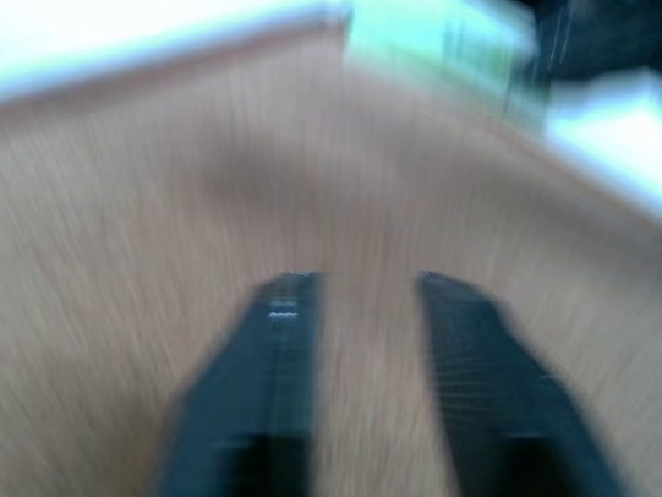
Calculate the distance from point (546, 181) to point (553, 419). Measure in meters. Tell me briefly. Roughly 0.247 m.
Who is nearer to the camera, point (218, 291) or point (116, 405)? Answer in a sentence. Point (116, 405) is in front.
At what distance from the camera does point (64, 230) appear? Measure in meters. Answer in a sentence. That's 0.145 m.
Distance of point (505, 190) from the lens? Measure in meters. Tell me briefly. Looks like 0.256 m.
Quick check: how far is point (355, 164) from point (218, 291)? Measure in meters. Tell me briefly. 0.103 m
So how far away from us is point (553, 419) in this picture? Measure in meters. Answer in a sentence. That's 0.061 m.
